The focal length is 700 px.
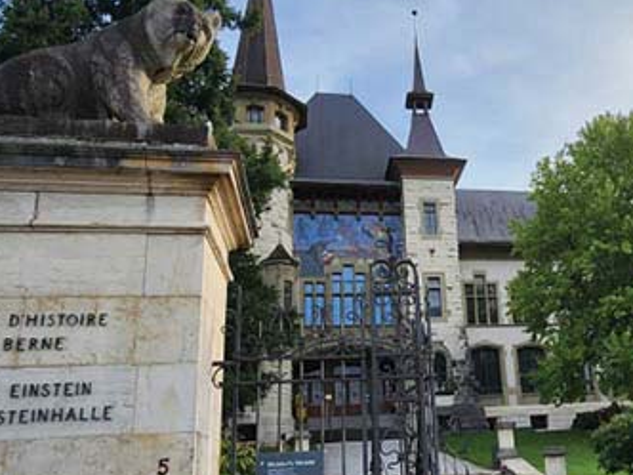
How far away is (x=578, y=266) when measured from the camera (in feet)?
60.7

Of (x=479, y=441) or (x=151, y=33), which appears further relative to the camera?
(x=479, y=441)

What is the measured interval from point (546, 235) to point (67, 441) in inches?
713

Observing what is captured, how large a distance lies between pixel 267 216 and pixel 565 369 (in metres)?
15.1

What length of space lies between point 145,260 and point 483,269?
104ft

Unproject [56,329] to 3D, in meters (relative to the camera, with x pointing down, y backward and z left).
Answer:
(0.61, -4.91, 1.63)

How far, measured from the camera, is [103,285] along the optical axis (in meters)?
5.02

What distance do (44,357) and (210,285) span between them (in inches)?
46.8

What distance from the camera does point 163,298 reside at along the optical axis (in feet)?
16.3

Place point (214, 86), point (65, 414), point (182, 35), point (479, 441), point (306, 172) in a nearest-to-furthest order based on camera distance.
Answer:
point (65, 414), point (182, 35), point (214, 86), point (479, 441), point (306, 172)

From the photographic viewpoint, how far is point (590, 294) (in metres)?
19.1

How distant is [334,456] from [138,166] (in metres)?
16.7

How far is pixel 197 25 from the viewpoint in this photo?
5.69m

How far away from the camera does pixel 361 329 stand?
219 inches

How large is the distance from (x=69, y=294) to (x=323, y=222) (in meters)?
28.4

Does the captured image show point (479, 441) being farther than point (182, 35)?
Yes

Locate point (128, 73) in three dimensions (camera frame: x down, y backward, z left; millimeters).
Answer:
(-1226, -5743, 1352)

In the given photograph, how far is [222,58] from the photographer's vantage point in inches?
556

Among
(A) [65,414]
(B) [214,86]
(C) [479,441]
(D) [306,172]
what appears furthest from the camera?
(D) [306,172]

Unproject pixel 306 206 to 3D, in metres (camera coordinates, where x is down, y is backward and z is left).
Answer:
(-1.38, -33.38, 0.24)

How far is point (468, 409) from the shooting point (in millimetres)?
26134

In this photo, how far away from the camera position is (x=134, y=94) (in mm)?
5673

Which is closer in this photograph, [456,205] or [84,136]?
[84,136]
